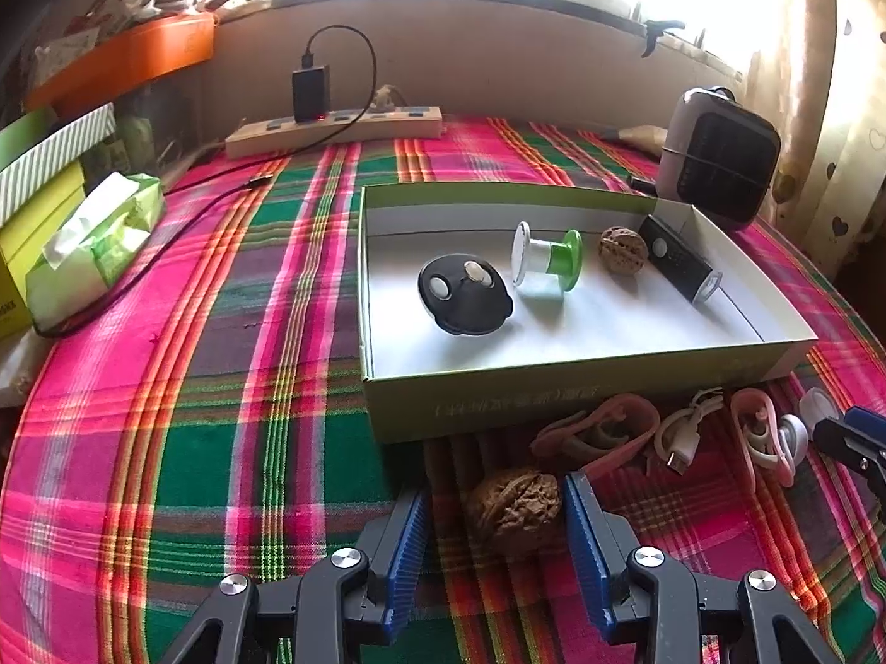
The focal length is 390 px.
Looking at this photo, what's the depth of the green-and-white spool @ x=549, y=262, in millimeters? 190 millimeters
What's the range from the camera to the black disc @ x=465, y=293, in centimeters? 15.9 centimeters
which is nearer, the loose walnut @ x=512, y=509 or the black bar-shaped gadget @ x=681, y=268 the loose walnut
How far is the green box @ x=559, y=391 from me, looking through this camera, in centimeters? 13.5 centimeters
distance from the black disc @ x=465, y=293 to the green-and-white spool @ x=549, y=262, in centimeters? 5.6 centimeters
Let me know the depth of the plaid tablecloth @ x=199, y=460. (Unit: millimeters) 116 millimeters
